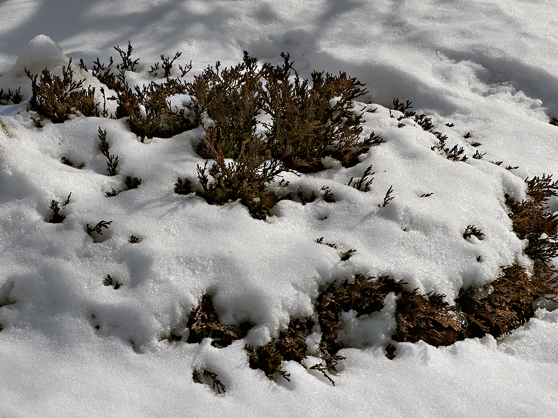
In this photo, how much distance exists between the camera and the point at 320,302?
302 centimetres

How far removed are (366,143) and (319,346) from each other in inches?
90.1

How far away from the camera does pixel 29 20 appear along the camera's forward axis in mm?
5976

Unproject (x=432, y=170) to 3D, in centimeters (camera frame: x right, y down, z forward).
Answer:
(155, -39, 421)

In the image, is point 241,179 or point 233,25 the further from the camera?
point 233,25

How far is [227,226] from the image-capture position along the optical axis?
3191mm

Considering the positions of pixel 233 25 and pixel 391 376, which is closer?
pixel 391 376

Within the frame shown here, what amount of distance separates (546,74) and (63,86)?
638 centimetres

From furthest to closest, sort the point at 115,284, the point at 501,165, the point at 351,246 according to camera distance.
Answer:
the point at 501,165 > the point at 351,246 > the point at 115,284

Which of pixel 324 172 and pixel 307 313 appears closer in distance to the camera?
pixel 307 313

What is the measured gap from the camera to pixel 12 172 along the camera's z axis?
3.03 m

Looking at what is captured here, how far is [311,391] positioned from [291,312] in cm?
54

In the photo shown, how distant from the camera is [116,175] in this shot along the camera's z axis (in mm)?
3444

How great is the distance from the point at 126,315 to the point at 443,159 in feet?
11.5

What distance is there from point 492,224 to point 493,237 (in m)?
0.15

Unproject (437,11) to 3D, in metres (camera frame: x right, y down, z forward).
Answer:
(2.71, -3.41, 7.10)

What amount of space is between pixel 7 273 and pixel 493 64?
6743 millimetres

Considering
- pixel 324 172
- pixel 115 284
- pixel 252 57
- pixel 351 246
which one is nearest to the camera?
pixel 115 284

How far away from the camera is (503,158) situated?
4.94m

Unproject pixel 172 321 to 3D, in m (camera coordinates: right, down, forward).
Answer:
(-0.72, 0.76, 2.64)

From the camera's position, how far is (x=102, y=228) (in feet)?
9.83

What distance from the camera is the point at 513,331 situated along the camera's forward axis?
10.7 ft

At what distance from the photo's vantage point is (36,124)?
3.58 metres
